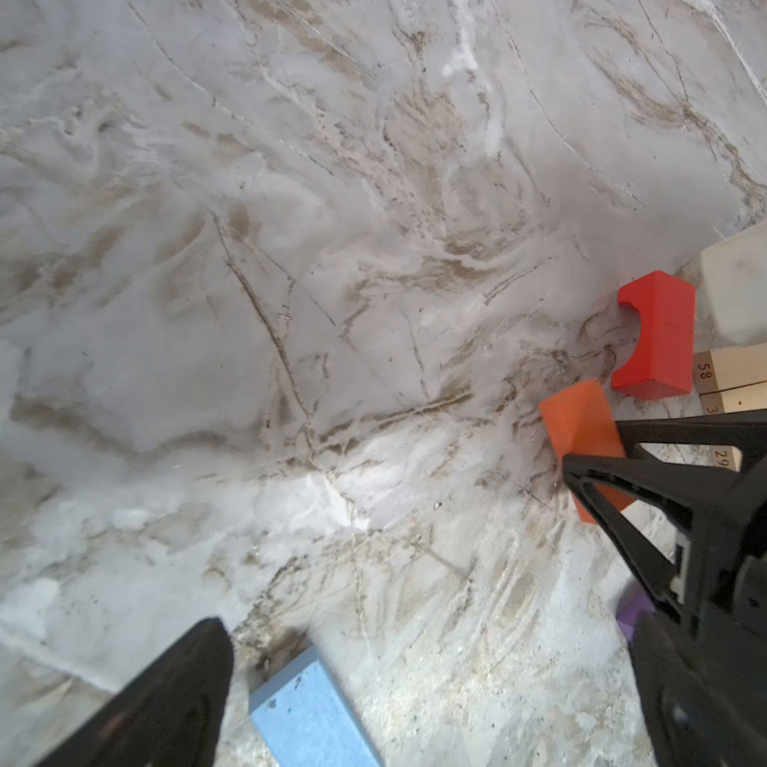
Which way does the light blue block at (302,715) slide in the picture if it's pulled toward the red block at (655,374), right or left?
right
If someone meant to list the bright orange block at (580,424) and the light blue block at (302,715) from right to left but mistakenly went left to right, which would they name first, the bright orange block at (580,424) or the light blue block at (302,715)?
the light blue block
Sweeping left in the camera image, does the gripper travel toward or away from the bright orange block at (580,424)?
away from
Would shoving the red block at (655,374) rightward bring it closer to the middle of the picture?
no
